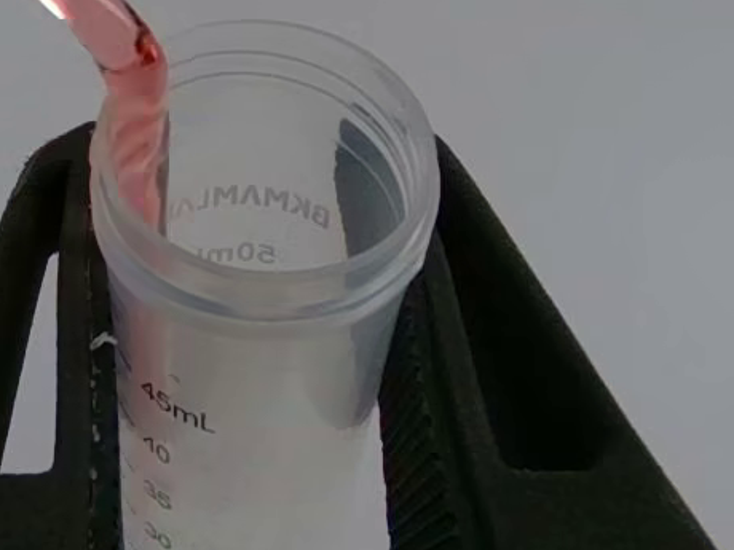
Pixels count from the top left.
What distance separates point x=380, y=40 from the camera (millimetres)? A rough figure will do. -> about 371 mm
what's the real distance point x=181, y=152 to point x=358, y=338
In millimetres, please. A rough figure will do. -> about 43 mm
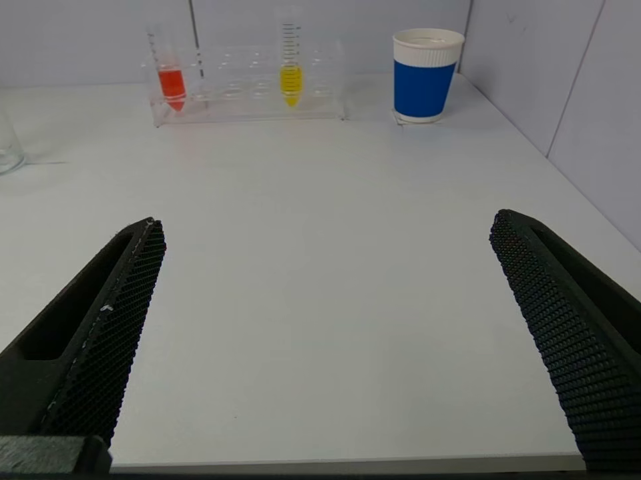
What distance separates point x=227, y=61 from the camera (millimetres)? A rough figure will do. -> about 632 mm
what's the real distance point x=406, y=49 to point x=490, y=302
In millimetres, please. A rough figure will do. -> about 305 mm
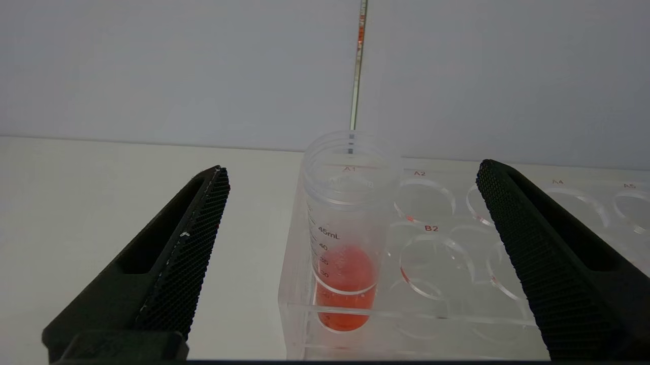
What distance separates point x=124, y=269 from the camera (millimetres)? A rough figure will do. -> about 79 mm
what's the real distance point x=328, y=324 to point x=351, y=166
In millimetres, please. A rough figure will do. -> about 120 mm
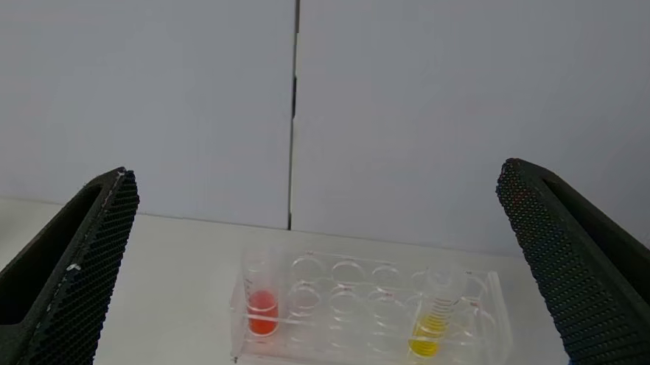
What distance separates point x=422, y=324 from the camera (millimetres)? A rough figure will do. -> about 406 mm
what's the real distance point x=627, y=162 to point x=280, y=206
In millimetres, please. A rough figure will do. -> about 351 mm
